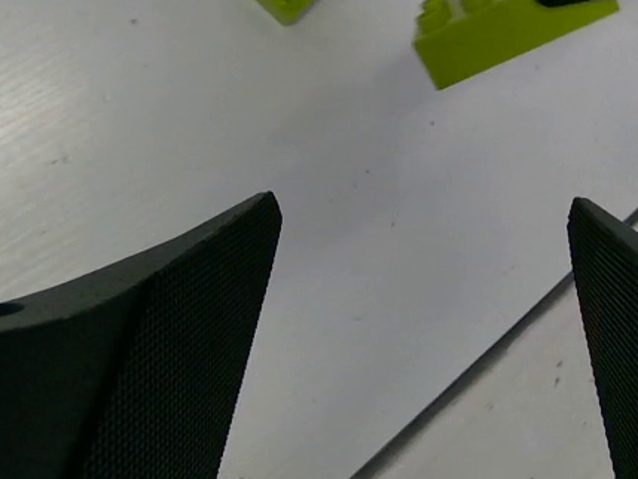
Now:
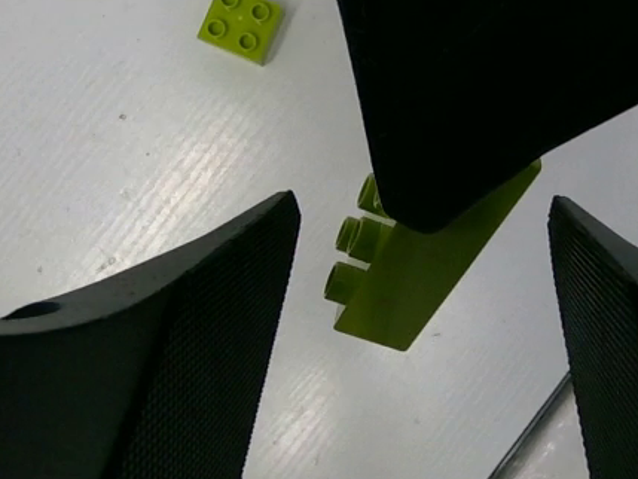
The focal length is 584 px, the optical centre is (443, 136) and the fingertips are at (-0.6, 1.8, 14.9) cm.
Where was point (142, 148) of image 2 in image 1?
[143, 58]
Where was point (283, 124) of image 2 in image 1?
[284, 85]
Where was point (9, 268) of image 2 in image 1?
out of view
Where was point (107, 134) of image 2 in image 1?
[111, 35]
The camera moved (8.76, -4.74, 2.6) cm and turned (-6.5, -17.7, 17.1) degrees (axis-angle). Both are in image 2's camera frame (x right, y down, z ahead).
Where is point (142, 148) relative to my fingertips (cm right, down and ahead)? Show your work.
Match in image 1: (143, 58)
Lens distortion: small
With the camera's turn undone = (143, 58) rotated by (6.5, 17.7, -17.1) degrees = (323, 60)
Disparity in x = 323 - 142 = 181 px
Pixels from centre = 323 - 443 = -120 px
Depth = (focal length × move right - pixels from centre × move ahead) / disparity = (584 × 8.76 - (-120) × 2.6) / 181 = (5115.84 - (-312)) / 181 = 5427.84 / 181 = 30.0 cm
Right of the camera ≈ -15.7 cm
Down from the camera ≈ 0.6 cm
Offset = (right, down, depth) - fingertips = (-15.7, 0.6, 30.0) - (-0.6, 1.8, 14.9) = (-15.1, -1.2, 15.1) cm
Would closing now pinch that exact spot? no
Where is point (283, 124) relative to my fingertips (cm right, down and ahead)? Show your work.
Match in image 1: (284, 85)
Lens distortion: small
With the camera's turn undone = (284, 85) rotated by (6.5, 17.7, -17.1) degrees = (448, 43)
Disparity in x = 448 - 283 = 165 px
Pixels from centre = 448 - 443 = 5 px
Depth = (focal length × move right - pixels from centre × move ahead) / disparity = (584 × 8.76 - 5 × 2.6) / 165 = (5115.84 - 13) / 165 = 5102.84 / 165 = 30.9 cm
Right of the camera = (x - centre x) × depth / focal length = (283 - 443) × 30.9 / 584 = -8.5 cm
Down from the camera = (y - centre y) × depth / focal length = (124 - 136) × 30.9 / 584 = -0.6 cm
Offset = (right, down, depth) - fingertips = (-8.5, -0.6, 30.9) - (-0.6, 1.8, 14.9) = (-7.9, -2.4, 16.0) cm
Would closing now pinch that exact spot? no
